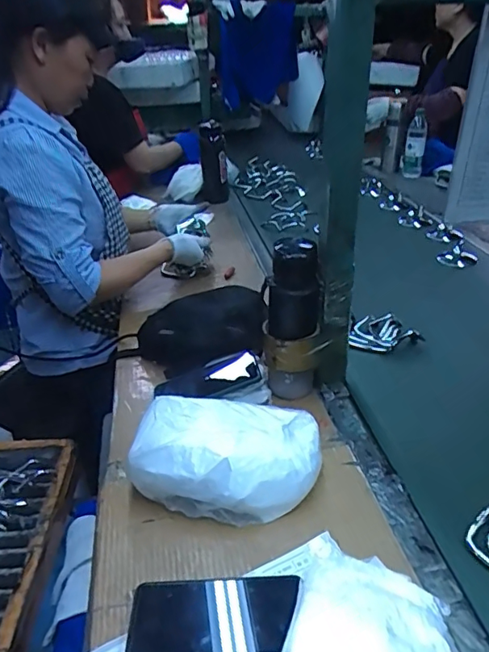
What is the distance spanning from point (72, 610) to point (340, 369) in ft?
1.797

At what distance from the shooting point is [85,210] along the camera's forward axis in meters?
0.955

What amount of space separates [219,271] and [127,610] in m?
0.784

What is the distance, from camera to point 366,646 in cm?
43.3

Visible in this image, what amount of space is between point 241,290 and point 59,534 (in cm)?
51.7

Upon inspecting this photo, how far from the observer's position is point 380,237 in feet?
4.838

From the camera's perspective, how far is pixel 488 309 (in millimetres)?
983

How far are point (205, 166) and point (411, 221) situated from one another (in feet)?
2.066

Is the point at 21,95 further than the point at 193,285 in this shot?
No

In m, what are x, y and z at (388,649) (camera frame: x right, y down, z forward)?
(0.120, 0.269, 0.432)

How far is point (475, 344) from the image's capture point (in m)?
0.882

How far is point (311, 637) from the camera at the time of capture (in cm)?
43.8

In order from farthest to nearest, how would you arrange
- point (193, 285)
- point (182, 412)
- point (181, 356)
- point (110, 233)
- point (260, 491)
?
point (193, 285) → point (110, 233) → point (181, 356) → point (182, 412) → point (260, 491)

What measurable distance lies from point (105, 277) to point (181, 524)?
566mm

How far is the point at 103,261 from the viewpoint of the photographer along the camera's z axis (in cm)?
100.2

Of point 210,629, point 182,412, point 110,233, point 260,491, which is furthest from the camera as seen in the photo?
point 110,233

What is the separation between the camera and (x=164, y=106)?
2.160 m

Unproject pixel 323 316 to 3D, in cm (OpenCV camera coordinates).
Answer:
(11.3, -1.3, 73.9)

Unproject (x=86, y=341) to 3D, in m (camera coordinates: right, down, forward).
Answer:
(-0.327, 0.033, 1.078)

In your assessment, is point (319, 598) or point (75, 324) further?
point (75, 324)

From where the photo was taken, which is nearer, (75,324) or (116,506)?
(116,506)

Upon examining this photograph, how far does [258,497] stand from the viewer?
1.883ft

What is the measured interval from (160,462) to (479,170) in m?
0.565
